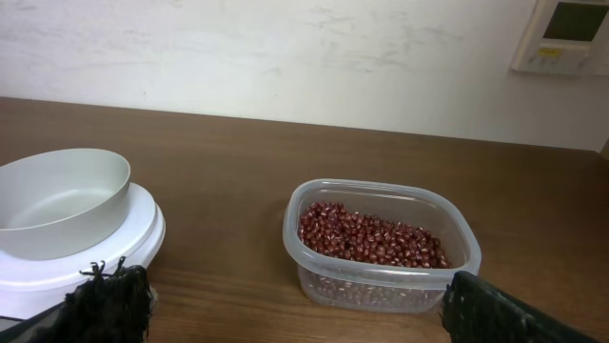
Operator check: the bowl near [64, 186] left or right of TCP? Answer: left
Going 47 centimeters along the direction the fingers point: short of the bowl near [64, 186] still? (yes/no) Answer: no
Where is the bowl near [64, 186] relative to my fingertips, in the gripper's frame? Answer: left: 24.4 centimeters, then down: 7.3 centimeters, then forward: 20.4 centimeters
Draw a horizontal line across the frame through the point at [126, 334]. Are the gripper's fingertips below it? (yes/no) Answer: no
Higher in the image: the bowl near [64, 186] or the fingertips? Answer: the bowl near [64, 186]
